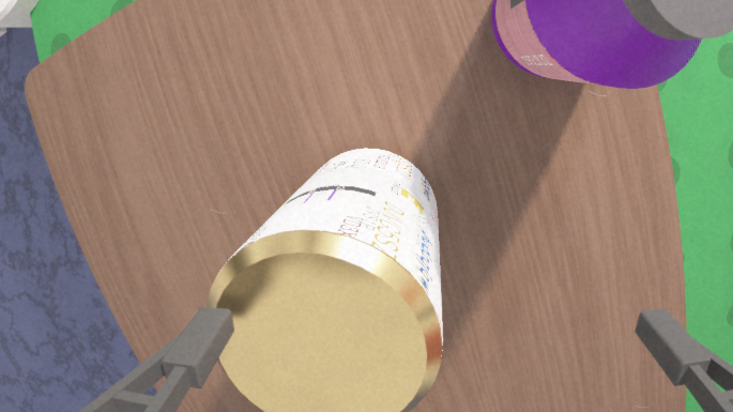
What is the separation between the fingertips and the spot at pixel (126,71)?
0.218 meters
Tell me whether the bottle is left or right of the end effector.
right
In the picture from the camera on the wrist, what's the up/down difference between the can and the gripper's direction line?
up by 0.007 meters
Find the gripper-frame vertical offset from the pointing axis to the bottle.
up by 0.078 meters
teleop check: sideways distance from claw to the can?
left by 0.025 meters
